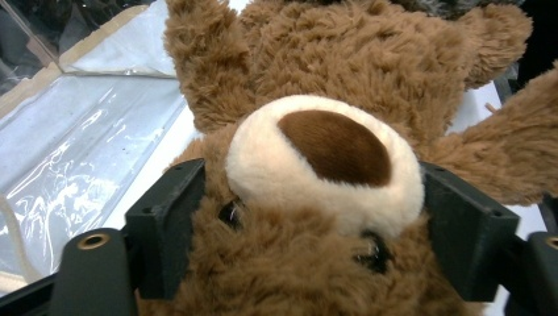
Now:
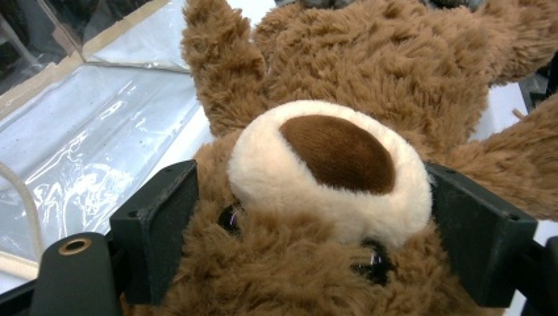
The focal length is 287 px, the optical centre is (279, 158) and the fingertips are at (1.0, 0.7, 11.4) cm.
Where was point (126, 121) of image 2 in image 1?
[109, 129]
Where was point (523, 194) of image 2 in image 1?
[497, 181]
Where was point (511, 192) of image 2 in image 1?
[487, 181]
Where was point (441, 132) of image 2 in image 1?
[425, 125]
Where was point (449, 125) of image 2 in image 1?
[431, 118]
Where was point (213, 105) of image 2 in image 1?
[199, 99]
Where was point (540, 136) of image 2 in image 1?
[512, 128]
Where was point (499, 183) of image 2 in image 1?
[477, 172]
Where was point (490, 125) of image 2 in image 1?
[465, 119]
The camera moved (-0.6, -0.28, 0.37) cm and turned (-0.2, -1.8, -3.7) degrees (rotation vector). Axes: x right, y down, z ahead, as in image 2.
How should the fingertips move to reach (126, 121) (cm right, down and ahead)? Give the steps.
In image 1: (109, 129)
Lens distortion: small
With the camera's turn undone = (109, 129) rotated by (0.2, 1.8, 3.7) degrees = (123, 118)
Disparity in x = 123 - 126 = -3 px, too small to triangulate
Depth by eye ≈ 28.5 cm
Right of the camera = (x - centre x) × depth / focal length = (126 - 279) × 28.5 / 287 = -15.2 cm
Down from the camera = (y - centre y) × depth / focal length = (121 - 158) × 28.5 / 287 = -3.7 cm
From the fingertips = (right, down, depth) - fingertips = (-15.2, -3.7, 28.5) - (1.0, 0.7, 11.4) = (-16.2, -4.4, 17.1) cm
Is that point where the fingertips would close? no
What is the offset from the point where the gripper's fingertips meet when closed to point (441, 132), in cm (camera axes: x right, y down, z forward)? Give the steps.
In image 1: (425, 125)
Lens distortion: small
With the camera's turn undone = (425, 125) rotated by (0.2, 1.8, 3.7) degrees = (438, 133)
Disparity in x = 438 - 441 = -3 px, too small to triangulate
Depth by eye ≈ 13.4 cm
Right of the camera = (x - centre x) × depth / focal length = (441 - 279) × 13.4 / 287 = 7.6 cm
Down from the camera = (y - centre y) × depth / focal length = (132 - 158) × 13.4 / 287 = -1.2 cm
From the fingertips = (right, down, depth) - fingertips = (7.6, -1.2, 13.4) - (1.0, 0.7, 11.4) = (6.6, -1.9, 2.0) cm
Is that point where the fingertips would close? no
